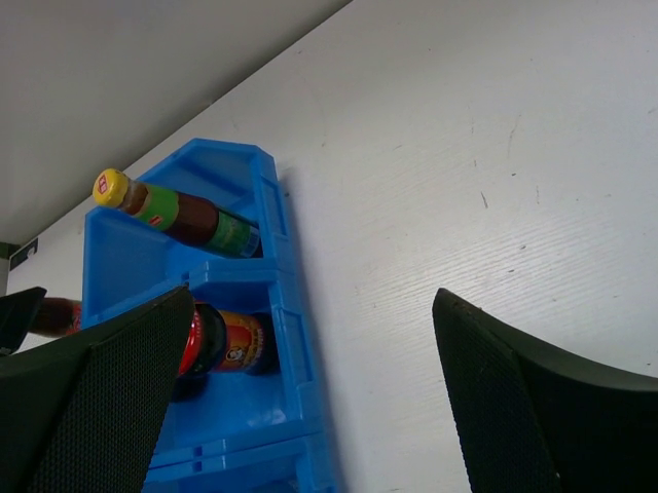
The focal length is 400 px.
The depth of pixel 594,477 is 6 cm.
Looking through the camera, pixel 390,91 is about 44 cm away.
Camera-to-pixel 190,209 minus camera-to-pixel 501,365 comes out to 30 cm.
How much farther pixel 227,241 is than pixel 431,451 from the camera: 9 cm.
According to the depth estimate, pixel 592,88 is 34 cm from the camera.
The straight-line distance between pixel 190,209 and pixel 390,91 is 25 cm.
